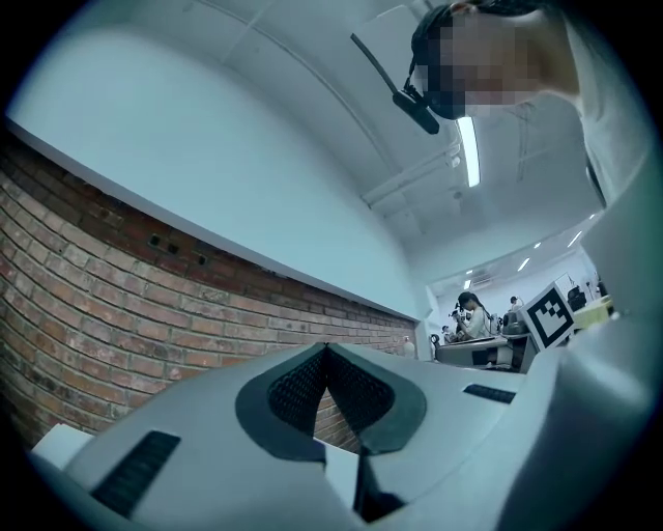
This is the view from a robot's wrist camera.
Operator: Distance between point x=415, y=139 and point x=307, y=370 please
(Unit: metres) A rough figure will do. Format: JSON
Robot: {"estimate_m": 2.77}
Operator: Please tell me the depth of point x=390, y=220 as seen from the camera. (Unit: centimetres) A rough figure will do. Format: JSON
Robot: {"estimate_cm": 292}
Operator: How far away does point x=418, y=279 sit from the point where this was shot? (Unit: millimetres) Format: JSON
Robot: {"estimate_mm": 3062}
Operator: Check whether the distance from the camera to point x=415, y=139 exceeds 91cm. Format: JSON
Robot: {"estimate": true}
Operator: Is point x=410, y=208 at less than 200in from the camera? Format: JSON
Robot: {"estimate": true}
